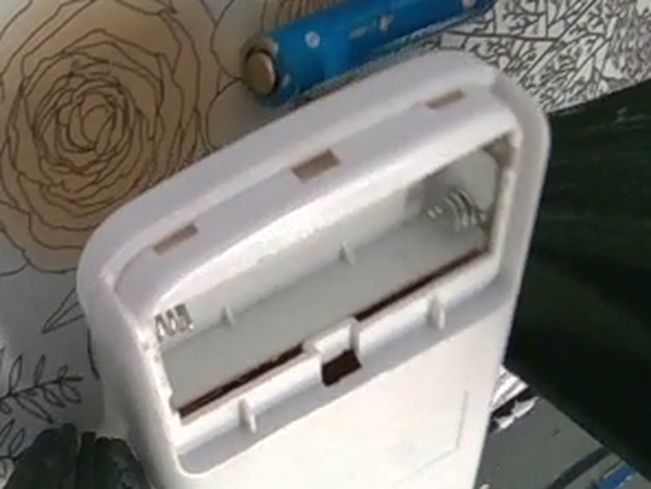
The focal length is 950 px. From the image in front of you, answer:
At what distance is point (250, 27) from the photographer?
0.139 m

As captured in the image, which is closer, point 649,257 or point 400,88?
point 400,88

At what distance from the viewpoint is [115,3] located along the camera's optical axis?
121 mm

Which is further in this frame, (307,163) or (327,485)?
(327,485)

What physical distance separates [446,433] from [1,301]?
68 millimetres

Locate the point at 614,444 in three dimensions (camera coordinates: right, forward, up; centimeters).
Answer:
(4.2, 15.1, -3.0)

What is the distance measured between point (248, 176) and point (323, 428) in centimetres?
3.9

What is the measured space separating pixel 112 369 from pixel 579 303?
0.072 meters

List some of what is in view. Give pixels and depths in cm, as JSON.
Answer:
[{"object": "remote control", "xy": [310, 351], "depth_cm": 11.6}]

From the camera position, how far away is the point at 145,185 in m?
0.136

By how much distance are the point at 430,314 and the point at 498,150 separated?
23mm

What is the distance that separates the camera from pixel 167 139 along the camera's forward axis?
135mm

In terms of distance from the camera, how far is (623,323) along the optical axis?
14.3 centimetres

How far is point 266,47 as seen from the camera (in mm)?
134

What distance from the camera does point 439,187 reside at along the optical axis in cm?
12.1

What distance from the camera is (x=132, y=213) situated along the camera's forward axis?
9.8 centimetres

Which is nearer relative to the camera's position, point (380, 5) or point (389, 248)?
point (389, 248)

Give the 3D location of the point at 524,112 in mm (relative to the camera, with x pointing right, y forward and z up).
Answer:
(20, 111, 14)
